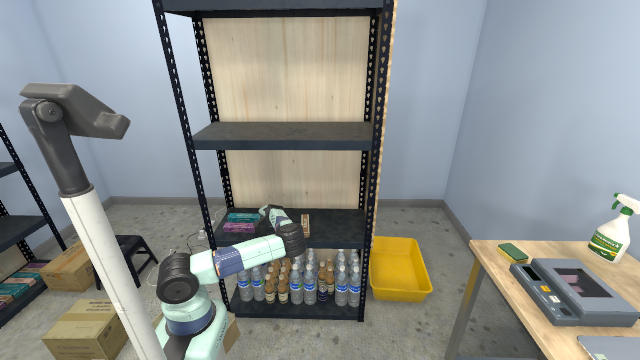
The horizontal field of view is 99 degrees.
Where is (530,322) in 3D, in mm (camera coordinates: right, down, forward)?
(669, 453, 866)

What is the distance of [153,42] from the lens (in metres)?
2.42

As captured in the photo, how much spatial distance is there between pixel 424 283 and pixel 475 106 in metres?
1.56

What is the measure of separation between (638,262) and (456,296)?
106.3 cm

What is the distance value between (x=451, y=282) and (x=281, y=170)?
156.1cm

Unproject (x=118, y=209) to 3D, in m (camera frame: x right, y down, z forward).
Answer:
(-2.277, 0.333, 3.081)

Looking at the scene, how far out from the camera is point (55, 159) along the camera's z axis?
1.538ft

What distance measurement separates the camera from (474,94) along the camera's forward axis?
2391mm

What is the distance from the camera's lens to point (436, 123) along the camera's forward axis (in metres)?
2.66

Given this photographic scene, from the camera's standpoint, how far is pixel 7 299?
1879 mm

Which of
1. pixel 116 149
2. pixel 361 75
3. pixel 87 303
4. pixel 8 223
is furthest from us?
pixel 116 149

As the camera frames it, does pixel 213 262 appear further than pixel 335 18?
No

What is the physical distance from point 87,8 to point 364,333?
3374 millimetres

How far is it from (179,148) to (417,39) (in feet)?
8.29

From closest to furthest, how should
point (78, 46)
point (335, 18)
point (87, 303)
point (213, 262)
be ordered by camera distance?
point (213, 262) → point (335, 18) → point (87, 303) → point (78, 46)

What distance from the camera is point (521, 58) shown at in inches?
71.20

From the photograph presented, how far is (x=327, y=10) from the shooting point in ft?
4.35

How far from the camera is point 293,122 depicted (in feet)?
5.12

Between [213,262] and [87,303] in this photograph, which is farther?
[87,303]

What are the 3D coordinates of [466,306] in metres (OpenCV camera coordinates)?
(0.714, 0.616, 1.328)

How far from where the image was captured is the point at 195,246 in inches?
98.45

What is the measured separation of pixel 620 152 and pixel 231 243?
1.91 metres

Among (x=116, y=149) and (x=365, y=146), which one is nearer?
(x=365, y=146)
